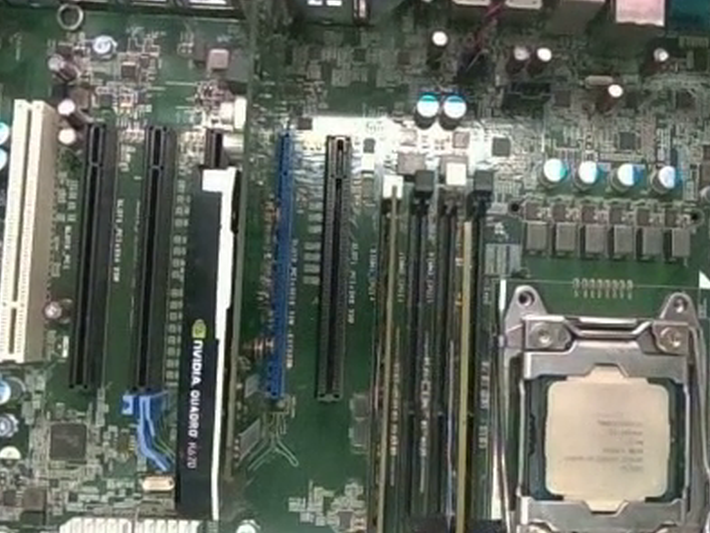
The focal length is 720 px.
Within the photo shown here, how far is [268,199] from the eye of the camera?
0.21 m

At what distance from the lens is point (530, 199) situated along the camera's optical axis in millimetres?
252

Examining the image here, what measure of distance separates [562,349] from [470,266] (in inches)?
1.69

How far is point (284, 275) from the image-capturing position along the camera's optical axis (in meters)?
0.25

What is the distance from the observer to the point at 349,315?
0.25 metres

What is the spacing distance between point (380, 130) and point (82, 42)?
10.9 cm

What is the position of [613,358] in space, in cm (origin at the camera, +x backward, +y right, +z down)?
(-24.1, 8.9, 3.2)

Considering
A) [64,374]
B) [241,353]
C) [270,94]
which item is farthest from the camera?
[64,374]

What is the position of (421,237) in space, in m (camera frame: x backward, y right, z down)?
(-0.247, 0.023, -0.010)

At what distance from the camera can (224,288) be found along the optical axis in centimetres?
18.2

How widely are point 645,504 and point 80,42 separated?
254mm

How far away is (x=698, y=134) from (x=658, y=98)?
2.0cm

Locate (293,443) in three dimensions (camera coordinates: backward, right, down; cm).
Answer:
(-24.7, -2.1, 6.1)

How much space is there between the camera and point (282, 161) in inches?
9.43

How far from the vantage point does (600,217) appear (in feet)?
0.82

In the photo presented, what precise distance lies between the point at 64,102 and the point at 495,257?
155 millimetres

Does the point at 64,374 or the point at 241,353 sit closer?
the point at 241,353

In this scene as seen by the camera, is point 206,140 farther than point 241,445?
Yes

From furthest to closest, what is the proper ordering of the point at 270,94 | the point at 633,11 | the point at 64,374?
the point at 64,374, the point at 633,11, the point at 270,94

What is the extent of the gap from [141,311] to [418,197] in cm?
10.1

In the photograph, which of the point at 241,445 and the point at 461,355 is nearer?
the point at 241,445

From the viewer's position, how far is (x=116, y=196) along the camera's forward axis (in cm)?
25.4

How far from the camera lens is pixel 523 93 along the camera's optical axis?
247mm
